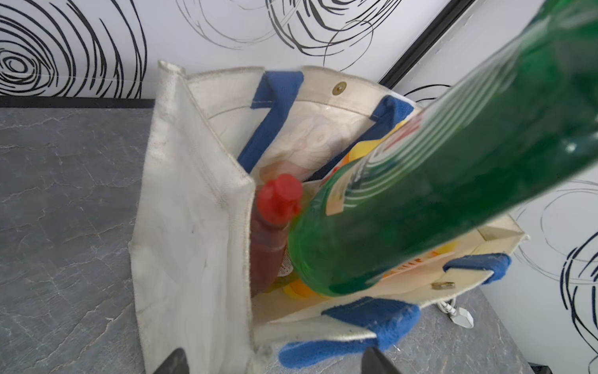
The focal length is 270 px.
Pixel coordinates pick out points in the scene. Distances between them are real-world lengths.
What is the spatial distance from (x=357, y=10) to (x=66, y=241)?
0.580 meters

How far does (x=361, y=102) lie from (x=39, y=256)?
350 mm

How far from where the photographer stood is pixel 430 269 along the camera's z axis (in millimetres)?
247

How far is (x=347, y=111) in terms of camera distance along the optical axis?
0.891ft

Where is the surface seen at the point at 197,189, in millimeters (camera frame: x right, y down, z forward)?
(-57, 1, 145)

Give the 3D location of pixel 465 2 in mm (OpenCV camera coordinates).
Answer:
(352, -367, 633)

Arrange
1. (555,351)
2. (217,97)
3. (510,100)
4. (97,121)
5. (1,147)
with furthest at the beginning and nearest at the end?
(555,351) > (97,121) > (1,147) > (217,97) > (510,100)

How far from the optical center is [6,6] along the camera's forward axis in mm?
268

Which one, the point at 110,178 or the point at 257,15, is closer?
the point at 110,178

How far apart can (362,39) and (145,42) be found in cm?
43.6

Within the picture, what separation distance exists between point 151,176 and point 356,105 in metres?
0.195

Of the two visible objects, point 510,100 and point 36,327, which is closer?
point 510,100

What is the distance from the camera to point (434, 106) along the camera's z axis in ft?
0.333

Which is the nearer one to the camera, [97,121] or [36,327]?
[36,327]

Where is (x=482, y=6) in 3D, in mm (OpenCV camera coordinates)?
(385, -356, 630)

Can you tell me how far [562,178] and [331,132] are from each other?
0.714ft

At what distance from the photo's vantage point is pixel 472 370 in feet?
1.612

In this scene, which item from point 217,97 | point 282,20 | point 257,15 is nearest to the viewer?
point 217,97

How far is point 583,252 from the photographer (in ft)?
1.848

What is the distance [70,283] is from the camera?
0.241 m

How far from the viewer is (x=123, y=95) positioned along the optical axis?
0.406 metres

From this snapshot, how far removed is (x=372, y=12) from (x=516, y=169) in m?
0.576

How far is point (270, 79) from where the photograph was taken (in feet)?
0.588
